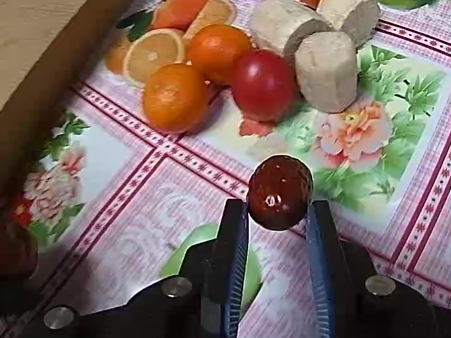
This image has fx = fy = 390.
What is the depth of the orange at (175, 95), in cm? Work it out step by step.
True size ~ 3.3 cm
Endpoints: (166, 133), (183, 65)
Size in the image = sqrt((183 - 166)**2 + (133 - 65)**2) = 70 px
Distance from the camera = focal length * true size / size in the image = 390 * 3.3 / 70 = 18.4 cm
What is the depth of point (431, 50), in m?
0.201
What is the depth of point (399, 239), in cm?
14.7
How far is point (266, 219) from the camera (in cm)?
12.1
